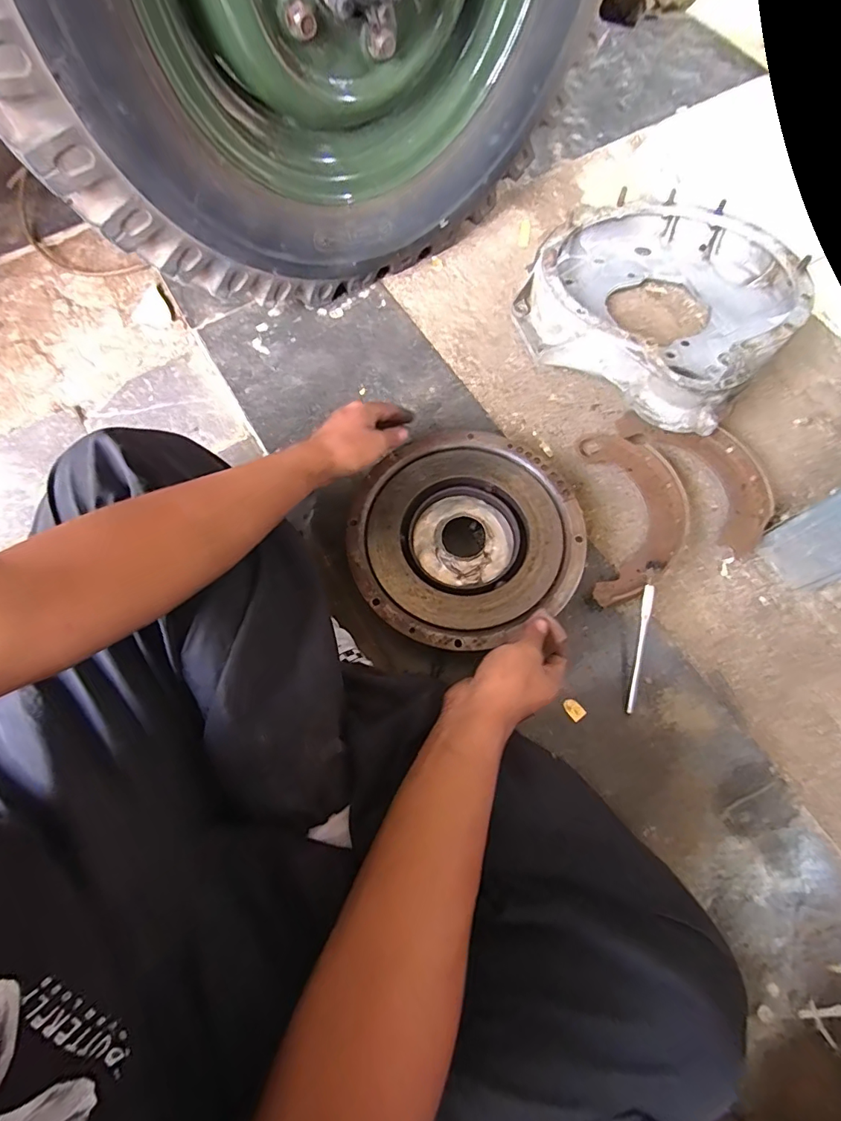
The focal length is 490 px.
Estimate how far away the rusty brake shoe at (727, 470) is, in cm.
61.9
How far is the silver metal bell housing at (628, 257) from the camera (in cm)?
68.1
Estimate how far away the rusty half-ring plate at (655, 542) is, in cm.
60.2
